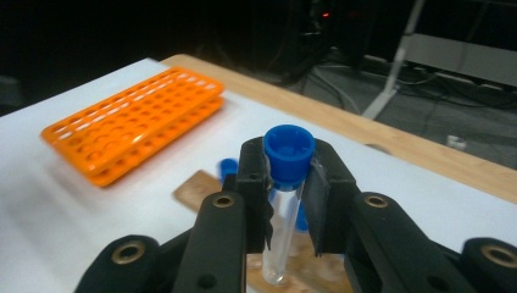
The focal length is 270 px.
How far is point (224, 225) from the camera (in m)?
0.061
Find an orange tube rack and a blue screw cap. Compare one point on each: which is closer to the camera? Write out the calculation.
Orange tube rack: pixel (105, 138), depth ≈ 34.4 cm
Blue screw cap: pixel (292, 172), depth ≈ 8.6 cm
Compare the depths: 8.6 < 34.4
Closer to the camera: blue screw cap
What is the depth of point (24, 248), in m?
0.280
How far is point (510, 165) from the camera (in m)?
1.229
